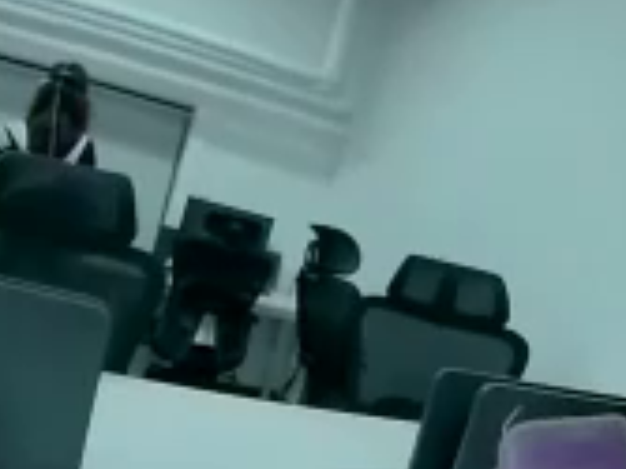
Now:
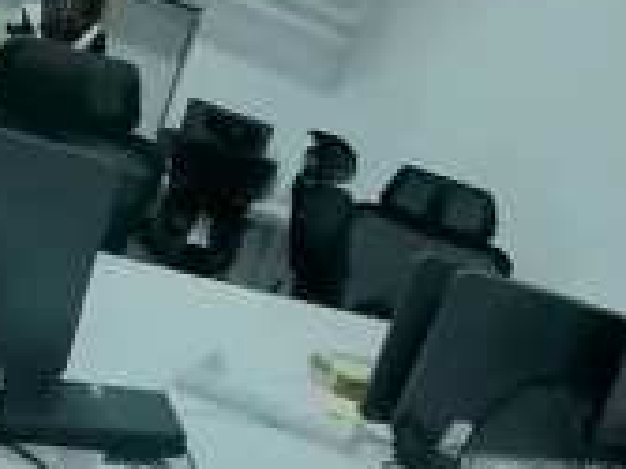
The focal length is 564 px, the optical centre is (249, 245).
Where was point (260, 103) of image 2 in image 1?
[258, 196]
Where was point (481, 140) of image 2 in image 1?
[483, 220]
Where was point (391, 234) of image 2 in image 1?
[402, 326]
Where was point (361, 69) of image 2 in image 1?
[356, 157]
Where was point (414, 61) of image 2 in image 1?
[407, 145]
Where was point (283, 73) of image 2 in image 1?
[278, 165]
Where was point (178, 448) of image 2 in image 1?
out of view
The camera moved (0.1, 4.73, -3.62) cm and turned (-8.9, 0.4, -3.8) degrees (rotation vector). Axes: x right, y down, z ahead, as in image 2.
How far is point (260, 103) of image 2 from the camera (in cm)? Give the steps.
In image 1: (258, 196)
Lens distortion: small
Corrected for the turn = (258, 196) rotated by (8.9, -0.4, 3.8) degrees = (261, 106)
Parallax in y = 106 − 103 = 3 px, too small to triangulate
Depth ≈ 357.5 cm
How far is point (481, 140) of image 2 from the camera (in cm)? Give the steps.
In image 1: (483, 220)
Lens distortion: too large to triangulate
Depth ≈ 222.1 cm
